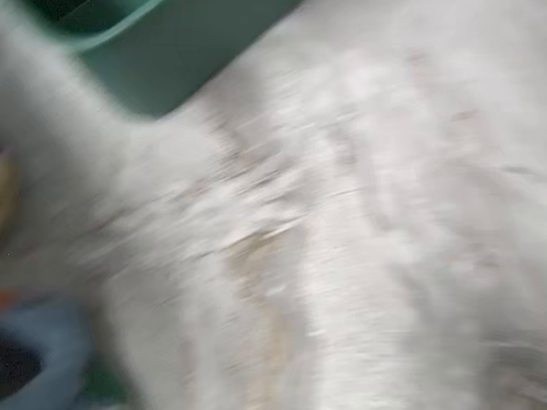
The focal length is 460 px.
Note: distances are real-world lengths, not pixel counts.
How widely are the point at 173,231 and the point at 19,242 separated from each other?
0.087m

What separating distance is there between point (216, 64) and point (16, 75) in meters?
0.137

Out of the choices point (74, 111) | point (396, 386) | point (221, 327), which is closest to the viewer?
point (396, 386)

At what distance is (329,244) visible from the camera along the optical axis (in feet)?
0.883

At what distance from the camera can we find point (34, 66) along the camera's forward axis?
339mm

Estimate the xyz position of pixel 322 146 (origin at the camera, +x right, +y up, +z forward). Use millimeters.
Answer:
(32, 35, 292)

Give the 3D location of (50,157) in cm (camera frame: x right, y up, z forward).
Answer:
(-13.6, 2.9, 31.2)

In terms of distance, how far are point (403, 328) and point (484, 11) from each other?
227 millimetres

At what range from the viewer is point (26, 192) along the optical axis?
30.5cm

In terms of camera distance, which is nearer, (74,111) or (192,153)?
(192,153)

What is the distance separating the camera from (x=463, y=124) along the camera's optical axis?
0.286 meters

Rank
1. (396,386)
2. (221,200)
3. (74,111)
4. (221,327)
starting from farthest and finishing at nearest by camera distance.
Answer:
1. (74,111)
2. (221,200)
3. (221,327)
4. (396,386)

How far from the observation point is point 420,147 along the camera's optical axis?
28.4cm

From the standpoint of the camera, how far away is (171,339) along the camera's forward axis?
262mm

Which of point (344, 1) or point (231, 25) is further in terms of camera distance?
point (344, 1)

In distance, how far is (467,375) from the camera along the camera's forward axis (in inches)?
9.23

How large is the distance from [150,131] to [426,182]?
0.179 metres

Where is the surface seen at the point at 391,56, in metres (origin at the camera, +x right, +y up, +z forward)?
(0.084, 0.098, 0.310)

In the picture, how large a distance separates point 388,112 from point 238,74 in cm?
10.5

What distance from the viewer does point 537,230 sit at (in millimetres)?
255

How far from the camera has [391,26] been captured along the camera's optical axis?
320 millimetres

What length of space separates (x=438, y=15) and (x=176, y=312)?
25.9 cm
